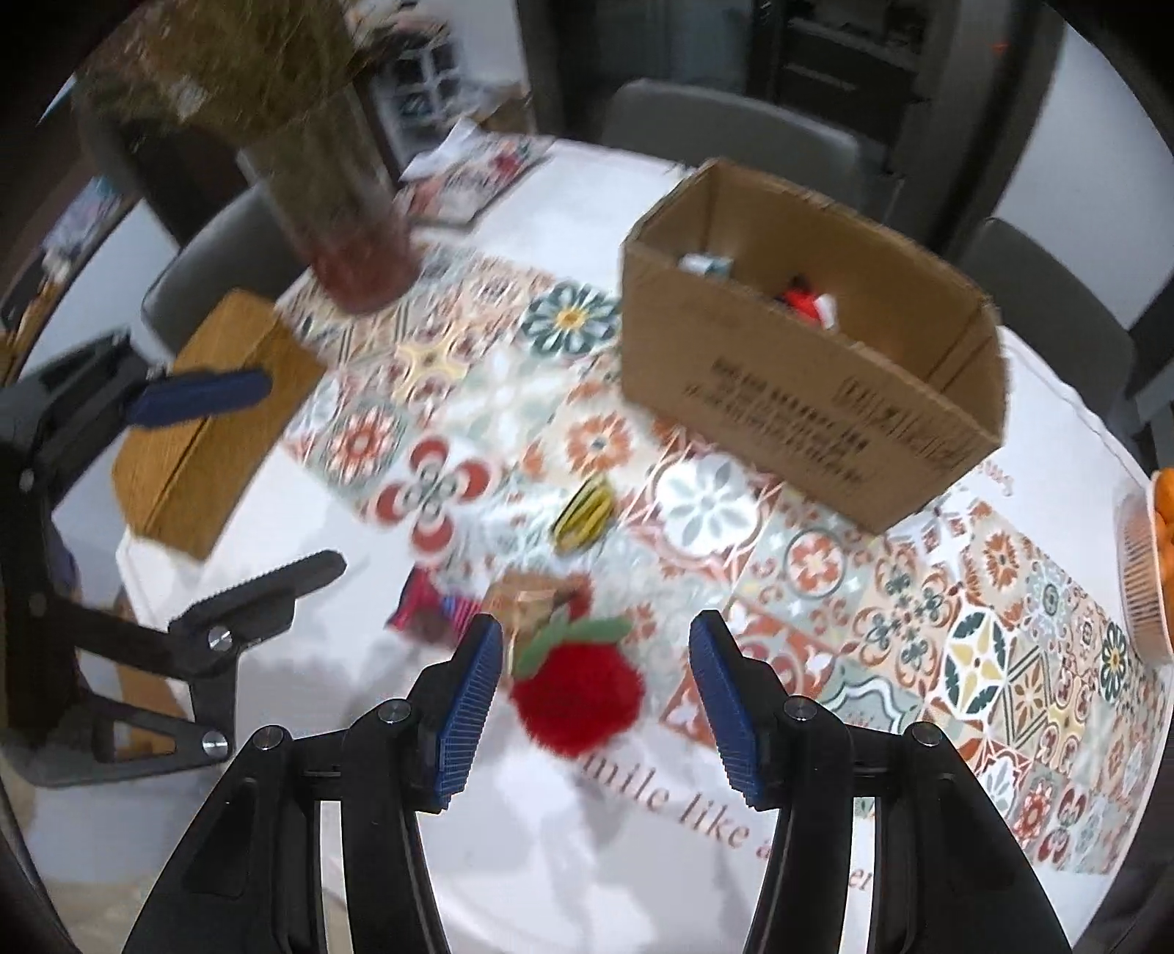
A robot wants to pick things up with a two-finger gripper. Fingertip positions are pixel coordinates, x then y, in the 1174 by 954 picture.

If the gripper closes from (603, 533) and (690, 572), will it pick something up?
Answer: No

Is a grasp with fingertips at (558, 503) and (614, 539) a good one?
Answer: Yes

